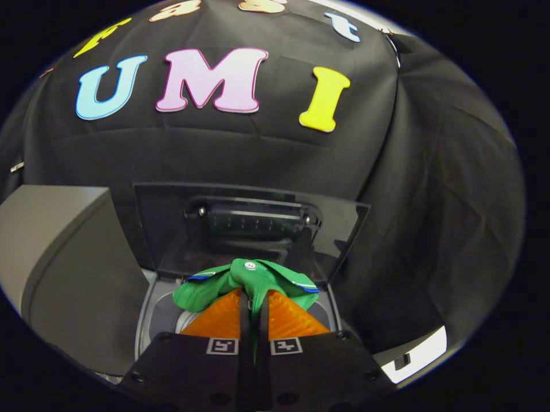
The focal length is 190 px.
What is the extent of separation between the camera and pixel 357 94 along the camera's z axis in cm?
57.9

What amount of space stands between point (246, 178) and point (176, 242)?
0.462 m

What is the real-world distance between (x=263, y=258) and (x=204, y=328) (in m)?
0.246

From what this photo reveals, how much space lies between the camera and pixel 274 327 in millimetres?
80

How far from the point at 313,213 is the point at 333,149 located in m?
0.530

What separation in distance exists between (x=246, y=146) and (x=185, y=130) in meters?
0.227

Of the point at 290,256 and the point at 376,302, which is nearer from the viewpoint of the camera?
the point at 290,256

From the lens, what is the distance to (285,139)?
2.115 ft

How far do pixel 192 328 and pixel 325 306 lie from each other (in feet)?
1.112

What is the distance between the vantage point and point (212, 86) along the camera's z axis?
47.7 centimetres

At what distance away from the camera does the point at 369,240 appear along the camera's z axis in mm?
770

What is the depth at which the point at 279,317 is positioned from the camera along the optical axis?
91mm

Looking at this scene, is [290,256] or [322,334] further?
[290,256]

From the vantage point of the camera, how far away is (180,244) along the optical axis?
283mm

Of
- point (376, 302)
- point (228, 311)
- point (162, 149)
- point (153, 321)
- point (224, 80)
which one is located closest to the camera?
point (228, 311)

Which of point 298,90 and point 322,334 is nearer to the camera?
point 322,334

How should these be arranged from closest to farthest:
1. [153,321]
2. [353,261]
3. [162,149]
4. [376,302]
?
[153,321] < [162,149] < [376,302] < [353,261]

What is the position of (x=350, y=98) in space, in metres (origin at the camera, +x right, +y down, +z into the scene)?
(0.313, -0.492, 0.588)

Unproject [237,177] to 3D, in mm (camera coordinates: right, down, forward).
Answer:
(-139, -123, 688)

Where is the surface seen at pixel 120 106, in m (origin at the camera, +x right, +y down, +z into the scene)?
(-0.533, -0.425, 0.394)

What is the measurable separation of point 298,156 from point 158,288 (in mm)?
656

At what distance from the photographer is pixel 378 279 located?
67.8 centimetres

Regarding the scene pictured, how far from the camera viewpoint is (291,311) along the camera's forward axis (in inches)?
3.90
